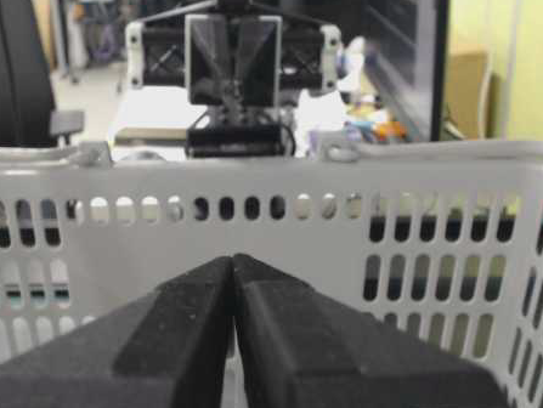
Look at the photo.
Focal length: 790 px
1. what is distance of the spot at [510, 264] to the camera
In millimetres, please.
I'd estimate 412 millimetres.
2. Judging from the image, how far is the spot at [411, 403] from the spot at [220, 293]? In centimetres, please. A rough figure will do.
About 5 centimetres, straight-line.
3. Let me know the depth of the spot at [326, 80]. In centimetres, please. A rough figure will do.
53 centimetres from the camera.
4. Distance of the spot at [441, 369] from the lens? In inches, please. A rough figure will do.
About 3 inches.
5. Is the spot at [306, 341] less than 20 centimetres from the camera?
yes
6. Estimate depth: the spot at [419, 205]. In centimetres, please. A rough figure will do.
About 40 centimetres.
